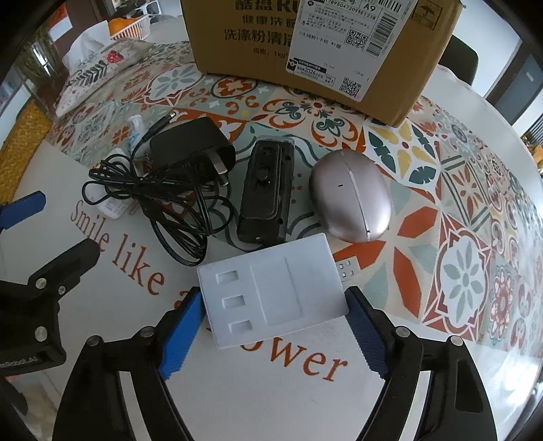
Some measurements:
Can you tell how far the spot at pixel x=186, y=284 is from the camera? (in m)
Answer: 0.123
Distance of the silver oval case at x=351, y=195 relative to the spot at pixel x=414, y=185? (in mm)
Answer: 85
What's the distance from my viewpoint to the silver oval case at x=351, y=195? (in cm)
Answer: 10.9
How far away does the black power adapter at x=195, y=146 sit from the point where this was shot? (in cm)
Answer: 11.8
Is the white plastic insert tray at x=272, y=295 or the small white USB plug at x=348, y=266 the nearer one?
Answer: white plastic insert tray
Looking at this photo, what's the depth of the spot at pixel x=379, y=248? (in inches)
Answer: 5.1
